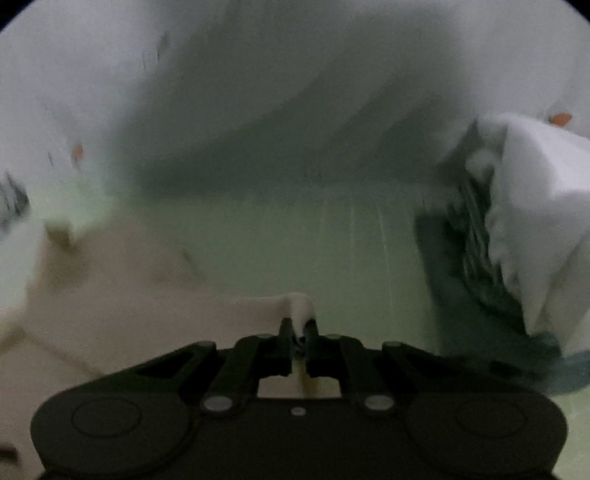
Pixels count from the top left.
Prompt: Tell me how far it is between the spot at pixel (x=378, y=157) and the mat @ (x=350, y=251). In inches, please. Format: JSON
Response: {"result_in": 6.3}

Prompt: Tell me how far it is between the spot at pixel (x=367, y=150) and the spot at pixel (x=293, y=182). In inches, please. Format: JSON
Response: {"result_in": 4.7}

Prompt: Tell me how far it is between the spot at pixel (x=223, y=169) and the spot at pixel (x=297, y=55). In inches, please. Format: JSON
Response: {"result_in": 8.2}

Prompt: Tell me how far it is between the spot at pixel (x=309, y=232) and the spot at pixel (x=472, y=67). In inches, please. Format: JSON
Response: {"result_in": 11.9}

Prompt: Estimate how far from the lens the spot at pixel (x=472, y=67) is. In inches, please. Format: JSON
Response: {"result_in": 9.0}

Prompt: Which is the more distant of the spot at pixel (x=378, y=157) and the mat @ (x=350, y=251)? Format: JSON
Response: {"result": "spot at pixel (x=378, y=157)"}

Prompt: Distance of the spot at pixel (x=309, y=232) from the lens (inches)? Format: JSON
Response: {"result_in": 12.7}

